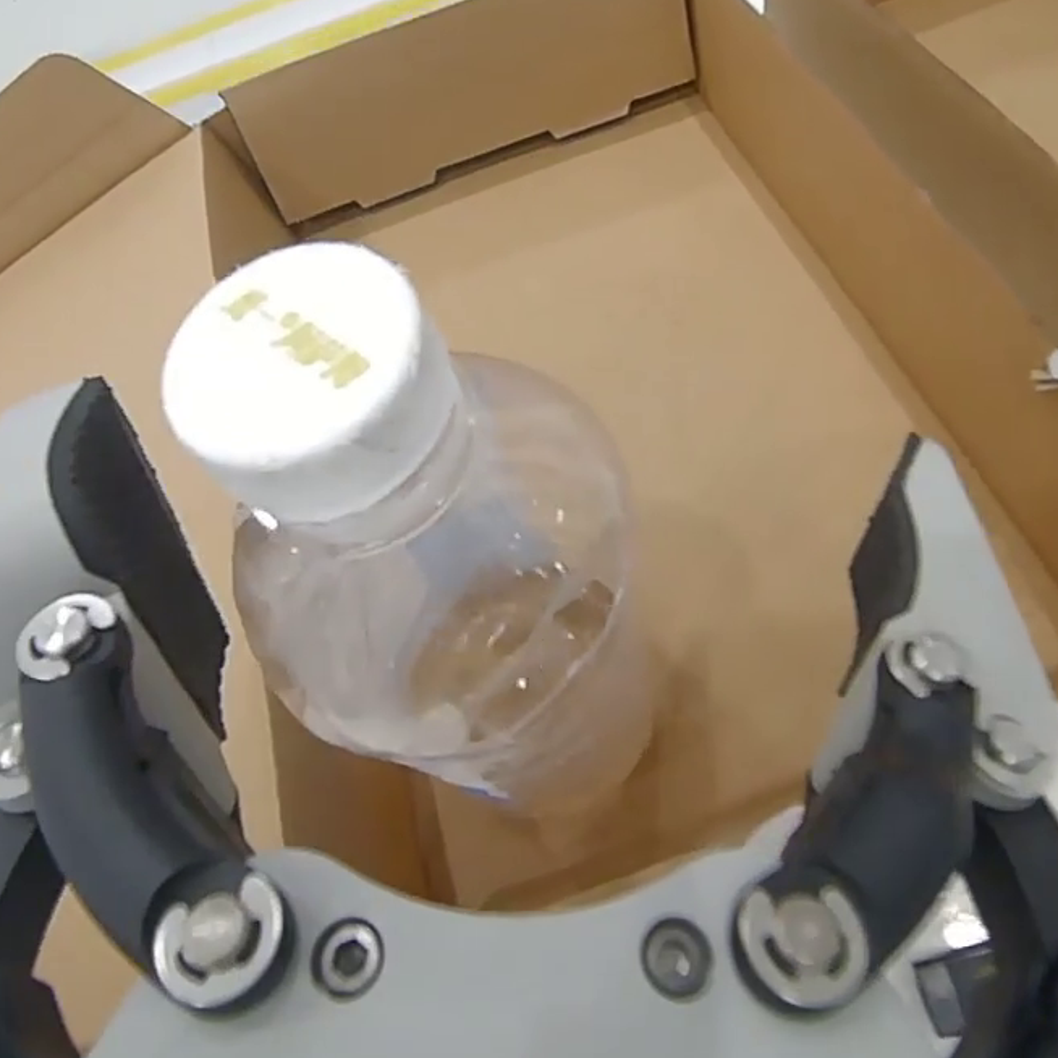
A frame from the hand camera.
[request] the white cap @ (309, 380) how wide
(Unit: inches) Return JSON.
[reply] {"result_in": 1.2}
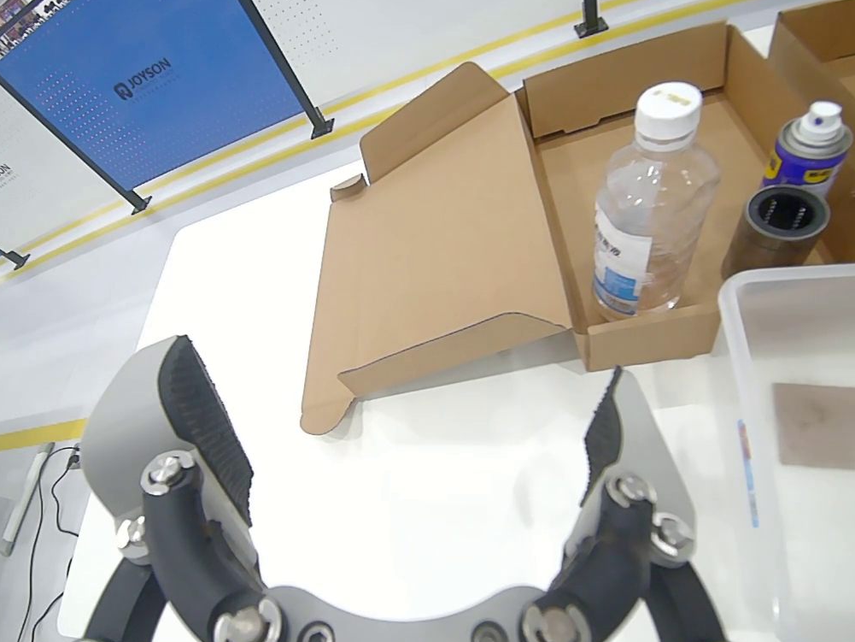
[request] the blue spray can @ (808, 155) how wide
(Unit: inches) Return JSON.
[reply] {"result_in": 1.8}
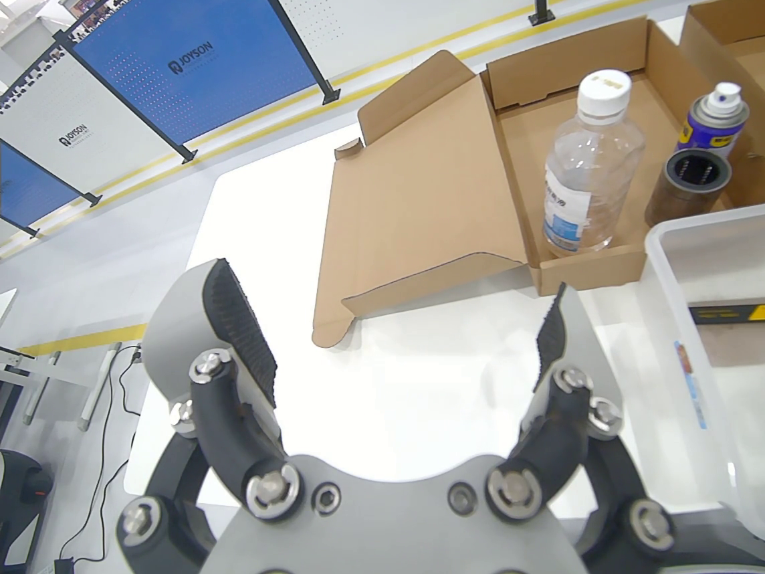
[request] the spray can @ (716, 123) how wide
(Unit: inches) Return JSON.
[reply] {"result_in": 1.8}
